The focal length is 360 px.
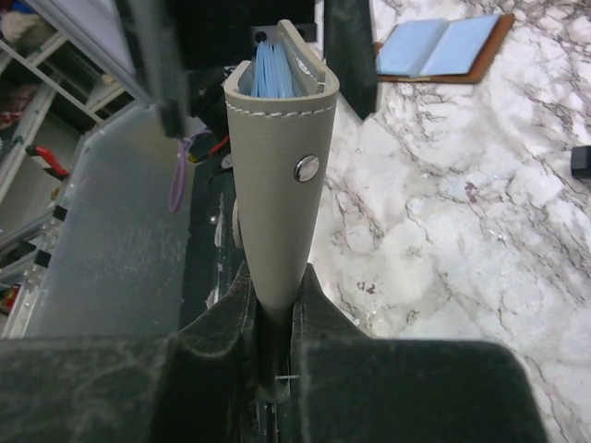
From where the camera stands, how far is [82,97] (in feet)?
8.568

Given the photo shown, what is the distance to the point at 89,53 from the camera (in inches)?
29.74

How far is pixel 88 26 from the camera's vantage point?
0.727 metres

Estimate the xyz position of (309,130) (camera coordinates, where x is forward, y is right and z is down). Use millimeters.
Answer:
(74, 2, -19)

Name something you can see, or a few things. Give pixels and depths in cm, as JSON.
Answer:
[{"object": "brown wallet", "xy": [443, 46], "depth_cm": 44.0}, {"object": "card holder", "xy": [277, 185], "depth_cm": 8.0}]

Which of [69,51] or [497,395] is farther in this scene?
[69,51]

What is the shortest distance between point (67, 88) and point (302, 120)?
3.096m

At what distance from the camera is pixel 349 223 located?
394mm

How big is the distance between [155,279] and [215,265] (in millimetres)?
113

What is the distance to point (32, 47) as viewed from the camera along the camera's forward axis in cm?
212.9

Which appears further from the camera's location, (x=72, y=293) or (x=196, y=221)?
(x=72, y=293)

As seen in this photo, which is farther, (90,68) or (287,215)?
(90,68)

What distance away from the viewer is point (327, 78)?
0.264ft

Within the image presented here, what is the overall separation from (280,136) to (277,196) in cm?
1.4

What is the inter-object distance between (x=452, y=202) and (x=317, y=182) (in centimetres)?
29.8

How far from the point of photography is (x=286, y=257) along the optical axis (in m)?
0.093

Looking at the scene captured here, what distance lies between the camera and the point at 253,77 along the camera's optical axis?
9.5 cm

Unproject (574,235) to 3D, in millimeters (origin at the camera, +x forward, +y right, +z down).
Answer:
(279, 215, 9)
